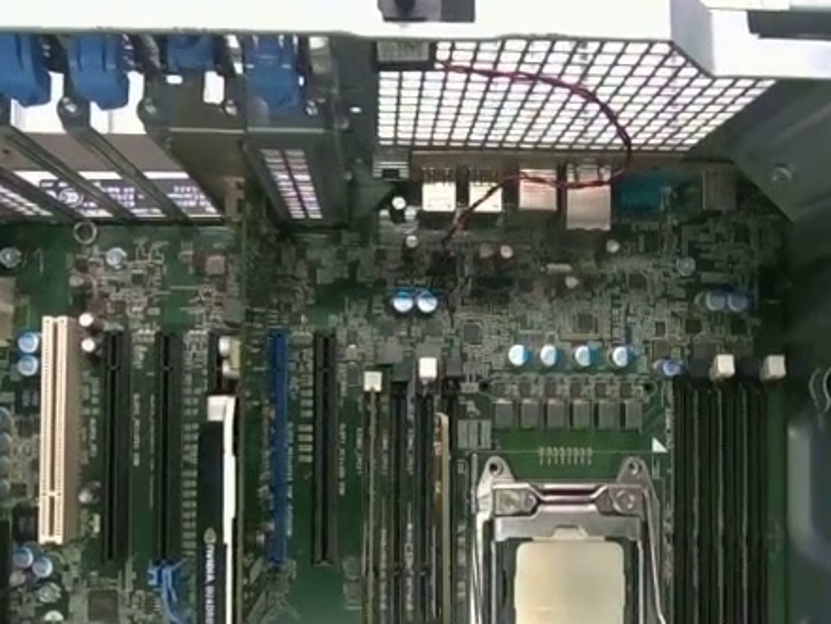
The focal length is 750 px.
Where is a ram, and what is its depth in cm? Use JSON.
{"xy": [439, 509], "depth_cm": 29.6}
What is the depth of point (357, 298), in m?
0.30
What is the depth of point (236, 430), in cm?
22.8
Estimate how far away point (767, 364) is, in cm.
28.6
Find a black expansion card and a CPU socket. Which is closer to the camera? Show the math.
Black expansion card: pixel (219, 538), depth ≈ 22.5 cm
CPU socket: pixel (571, 581), depth ≈ 29.1 cm
Depths: 22.5 < 29.1
Answer: black expansion card
